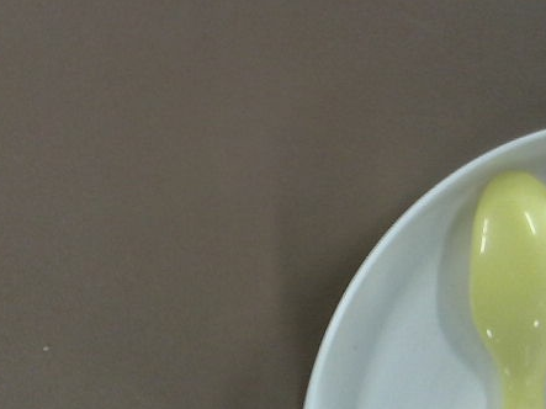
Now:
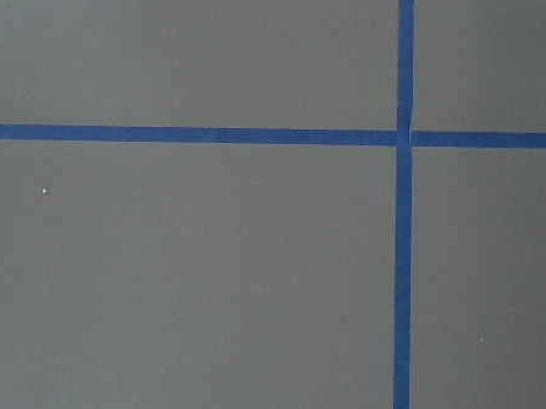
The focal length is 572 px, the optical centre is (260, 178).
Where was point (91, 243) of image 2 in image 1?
out of view
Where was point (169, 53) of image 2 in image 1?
out of view
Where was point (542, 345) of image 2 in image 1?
[190, 350]
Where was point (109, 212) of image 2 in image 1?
out of view
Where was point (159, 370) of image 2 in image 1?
out of view
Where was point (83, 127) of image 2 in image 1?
out of view
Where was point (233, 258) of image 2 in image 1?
out of view
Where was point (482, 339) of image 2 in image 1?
[64, 344]
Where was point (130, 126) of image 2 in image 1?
out of view
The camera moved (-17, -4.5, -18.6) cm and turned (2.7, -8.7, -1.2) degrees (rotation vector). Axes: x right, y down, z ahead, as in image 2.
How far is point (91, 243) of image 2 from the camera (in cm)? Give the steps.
Same point in image 1: out of view, so can't triangulate
Depth by eye ≈ 37.4 cm
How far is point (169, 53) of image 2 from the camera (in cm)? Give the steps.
Same point in image 1: out of view, so can't triangulate
Depth by eye ≈ 37.5 cm
